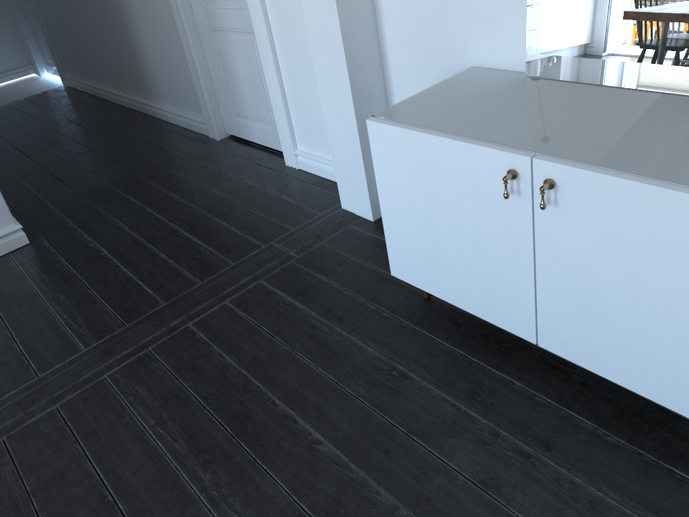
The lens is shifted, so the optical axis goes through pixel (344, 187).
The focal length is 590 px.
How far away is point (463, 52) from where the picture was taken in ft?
7.24

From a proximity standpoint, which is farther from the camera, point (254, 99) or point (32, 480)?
point (254, 99)

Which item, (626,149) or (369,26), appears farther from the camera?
(626,149)

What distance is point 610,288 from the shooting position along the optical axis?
145 centimetres

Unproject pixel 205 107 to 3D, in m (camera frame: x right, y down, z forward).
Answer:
(-0.94, -0.55, 4.02)

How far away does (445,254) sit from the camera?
1879 millimetres

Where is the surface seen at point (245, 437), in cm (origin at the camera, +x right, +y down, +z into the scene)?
(-30, 75, 177)

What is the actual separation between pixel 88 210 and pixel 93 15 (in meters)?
2.29

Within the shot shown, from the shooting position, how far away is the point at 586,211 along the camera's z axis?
1410 mm

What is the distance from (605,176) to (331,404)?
1061 millimetres

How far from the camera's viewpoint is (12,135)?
507cm

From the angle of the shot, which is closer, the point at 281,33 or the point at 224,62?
the point at 281,33

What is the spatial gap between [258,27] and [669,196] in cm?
236

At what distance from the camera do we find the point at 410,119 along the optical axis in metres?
6.97

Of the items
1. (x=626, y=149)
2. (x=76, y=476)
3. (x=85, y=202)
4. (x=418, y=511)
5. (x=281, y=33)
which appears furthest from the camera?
(x=626, y=149)

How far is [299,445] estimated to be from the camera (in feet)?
5.63

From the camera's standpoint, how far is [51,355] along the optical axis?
7.50ft

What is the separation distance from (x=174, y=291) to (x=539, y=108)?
6206mm

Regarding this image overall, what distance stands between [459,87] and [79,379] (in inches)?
224

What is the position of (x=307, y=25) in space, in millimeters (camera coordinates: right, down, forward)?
(-155, -686, 2510)

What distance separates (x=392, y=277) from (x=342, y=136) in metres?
0.69

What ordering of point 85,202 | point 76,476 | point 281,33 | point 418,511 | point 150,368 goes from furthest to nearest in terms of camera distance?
point 85,202 → point 281,33 → point 150,368 → point 76,476 → point 418,511

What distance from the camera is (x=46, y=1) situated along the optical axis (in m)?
5.77
